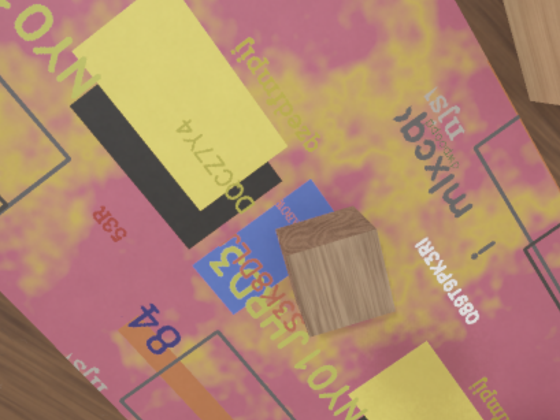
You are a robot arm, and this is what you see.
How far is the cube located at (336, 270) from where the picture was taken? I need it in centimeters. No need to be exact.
25 centimeters
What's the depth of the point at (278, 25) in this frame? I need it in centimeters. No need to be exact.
26 centimeters
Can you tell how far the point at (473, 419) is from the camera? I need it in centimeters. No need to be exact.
33 centimeters
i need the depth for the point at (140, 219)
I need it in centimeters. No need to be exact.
28 centimeters
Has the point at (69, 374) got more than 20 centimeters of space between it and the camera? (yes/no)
yes
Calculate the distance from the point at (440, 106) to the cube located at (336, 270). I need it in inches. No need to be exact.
4 inches
